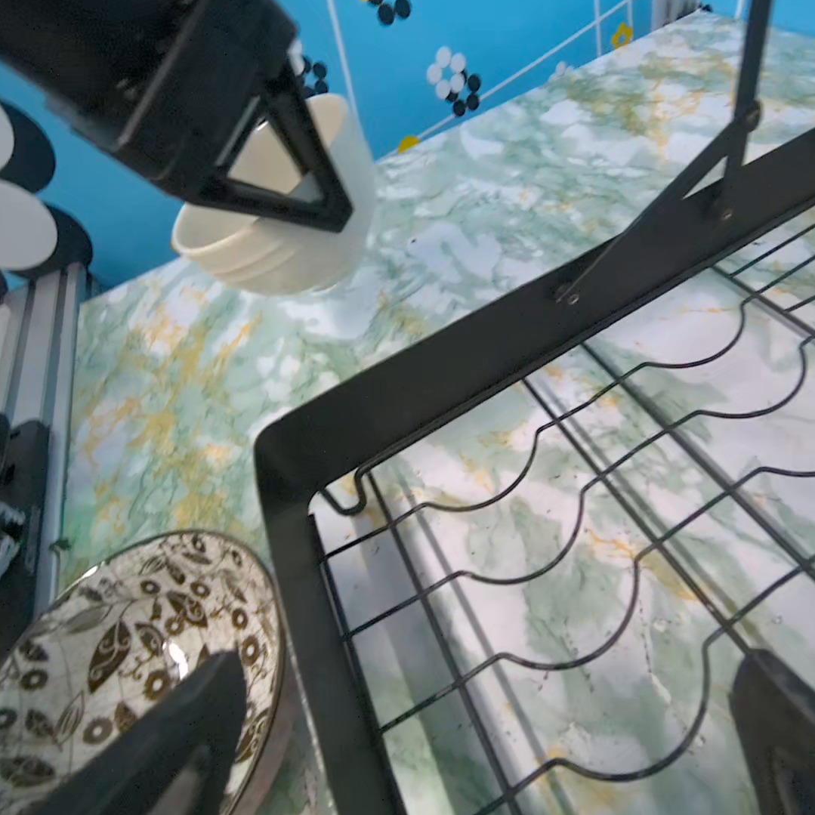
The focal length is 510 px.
**In the image, should the cream-white bowl at (267, 257) move up or down to reach the patterned bowl at (177, 600)?**
Down

**what side of the cream-white bowl at (267, 257) is the gripper on, horizontally speaking, in this image?**
Right

**Which side of the patterned bowl at (177, 600) are the jaws on in the picture, left or right?**
Right

